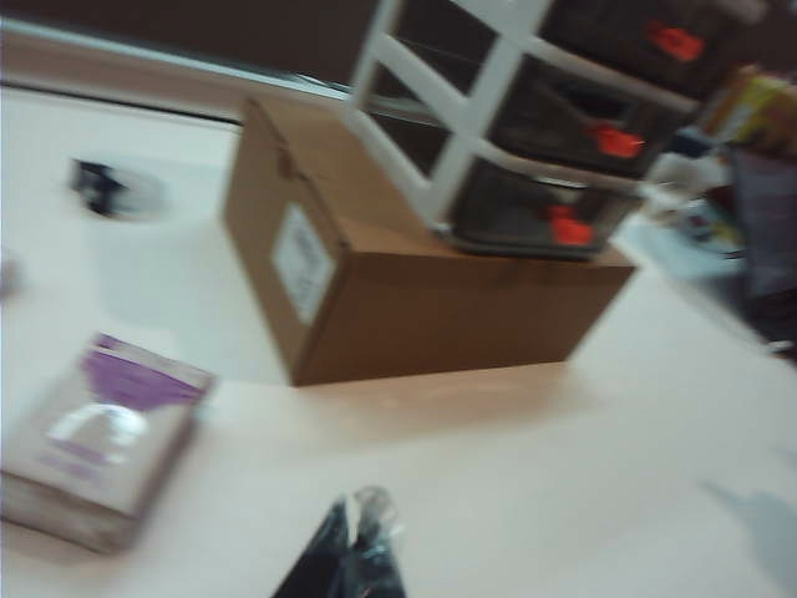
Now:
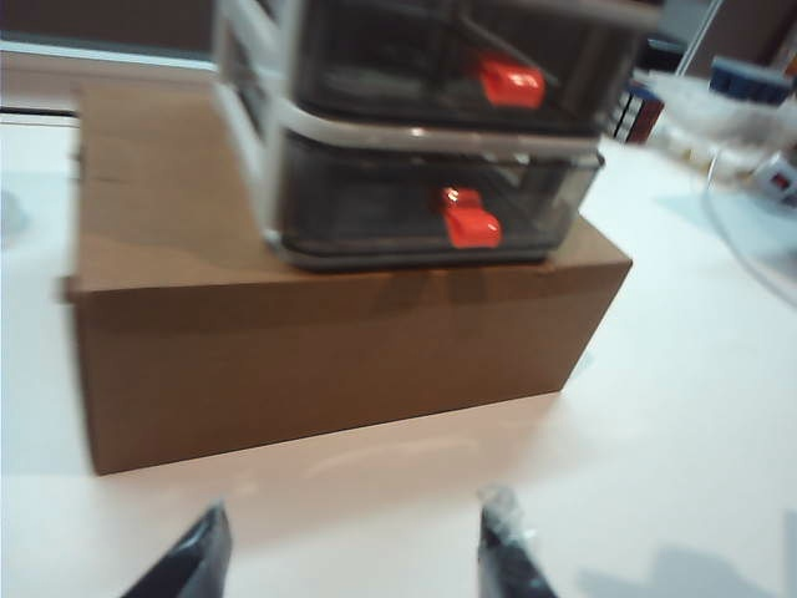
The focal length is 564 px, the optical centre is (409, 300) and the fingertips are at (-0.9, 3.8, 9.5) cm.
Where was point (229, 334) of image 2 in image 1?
[413, 291]
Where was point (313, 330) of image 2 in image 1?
[456, 294]
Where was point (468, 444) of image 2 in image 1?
[515, 389]
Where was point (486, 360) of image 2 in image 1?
[535, 330]
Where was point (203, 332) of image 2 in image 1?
[401, 287]
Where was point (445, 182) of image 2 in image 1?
[552, 200]
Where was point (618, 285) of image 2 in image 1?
[622, 283]
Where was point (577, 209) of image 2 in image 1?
[616, 226]
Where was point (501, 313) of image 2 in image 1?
[557, 295]
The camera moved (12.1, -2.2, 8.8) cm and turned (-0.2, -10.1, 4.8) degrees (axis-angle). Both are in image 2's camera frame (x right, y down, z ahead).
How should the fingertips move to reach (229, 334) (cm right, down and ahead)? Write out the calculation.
Match in image 1: (413, 291)
Lens distortion: small
Without the rotation = (413, 291) rotated by (0.2, 10.1, -4.8) degrees = (513, 284)
Disparity in x = 513 - 229 = 284 px
Pixels from centre = 513 - 409 = 104 px
Depth = (focal length · move right - pixels from centre · move ahead) / disparity = (564 · 12.1 - 104 · 8.8) / 284 = (6824.4 - 915.2) / 284 = 5909.2 / 284 = 20.8 cm
Right of the camera = (x - centre x) · depth / focal length = (229 - 409) · 20.8 / 564 = -6.6 cm
Down from the camera = (y - centre y) · depth / focal length = (334 - 300) · 20.8 / 564 = 1.3 cm
From the fingertips = (right, down, depth) - fingertips = (-6.6, 1.3, 20.8) - (-0.9, 3.8, 9.5) = (-5.7, -2.5, 11.3) cm
Between the fingers? no
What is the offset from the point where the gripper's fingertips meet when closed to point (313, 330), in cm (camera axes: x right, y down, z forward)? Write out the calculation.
Match in image 1: (456, 294)
Lens distortion: small
Without the rotation = (456, 294) rotated by (0.2, 10.1, -4.8) degrees = (558, 284)
Disparity in x = 558 - 313 = 245 px
Pixels from centre = 558 - 409 = 149 px
Depth = (focal length · move right - pixels from centre · move ahead) / disparity = (564 · 12.1 - 149 · 8.8) / 245 = (6824.4 - 1311.2) / 245 = 5513.2 / 245 = 22.5 cm
Right of the camera = (x - centre x) · depth / focal length = (313 - 409) · 22.5 / 564 = -3.8 cm
Down from the camera = (y - centre y) · depth / focal length = (330 - 300) · 22.5 / 564 = 1.2 cm
From the fingertips = (right, down, depth) - fingertips = (-3.8, 1.2, 22.5) - (-0.9, 3.8, 9.5) = (-2.9, -2.6, 13.0) cm
Between the fingers? no
